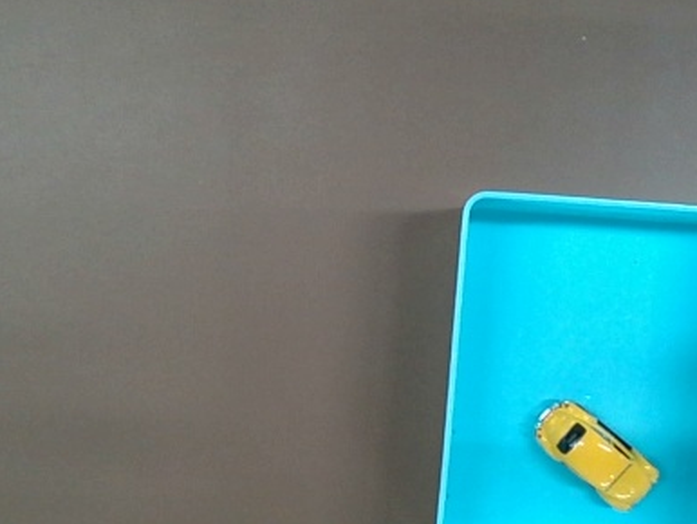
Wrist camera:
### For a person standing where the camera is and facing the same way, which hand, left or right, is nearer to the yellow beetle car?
Right

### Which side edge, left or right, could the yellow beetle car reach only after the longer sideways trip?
Left

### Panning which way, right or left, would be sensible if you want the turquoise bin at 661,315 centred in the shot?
Right

